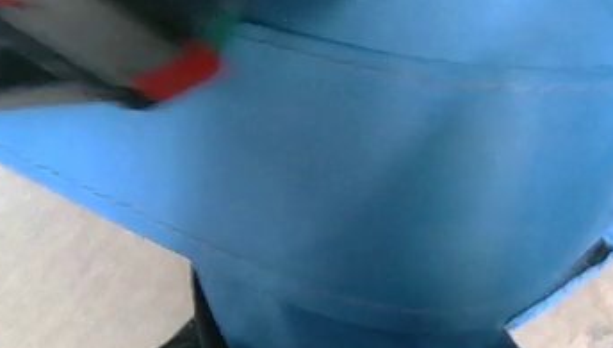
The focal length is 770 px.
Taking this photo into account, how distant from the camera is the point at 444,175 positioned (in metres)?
0.082

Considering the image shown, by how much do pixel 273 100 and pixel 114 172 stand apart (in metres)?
0.026

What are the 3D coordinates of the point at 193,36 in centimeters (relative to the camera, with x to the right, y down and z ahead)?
(-0.7, -0.9, 5.1)

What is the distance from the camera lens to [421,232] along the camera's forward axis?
0.086 meters

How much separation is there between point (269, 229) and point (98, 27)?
0.045 m

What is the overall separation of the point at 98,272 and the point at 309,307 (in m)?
0.068

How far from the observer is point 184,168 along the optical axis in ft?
0.305

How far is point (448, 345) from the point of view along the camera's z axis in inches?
3.67

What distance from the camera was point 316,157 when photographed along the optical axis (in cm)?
8.5

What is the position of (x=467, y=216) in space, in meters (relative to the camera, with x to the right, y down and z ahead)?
(0.018, 0.005, 0.084)

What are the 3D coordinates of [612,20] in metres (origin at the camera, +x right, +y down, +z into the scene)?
(0.031, -0.015, 0.074)

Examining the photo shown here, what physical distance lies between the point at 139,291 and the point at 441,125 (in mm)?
91

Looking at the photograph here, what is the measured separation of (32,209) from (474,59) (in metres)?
0.096

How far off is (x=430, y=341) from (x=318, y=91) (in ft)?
0.112

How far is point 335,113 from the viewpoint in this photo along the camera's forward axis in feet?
0.267

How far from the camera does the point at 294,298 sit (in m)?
0.094

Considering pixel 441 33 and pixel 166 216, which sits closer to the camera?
pixel 441 33

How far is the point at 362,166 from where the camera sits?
0.083 m

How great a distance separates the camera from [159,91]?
0.056m

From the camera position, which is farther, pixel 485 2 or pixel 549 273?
pixel 549 273
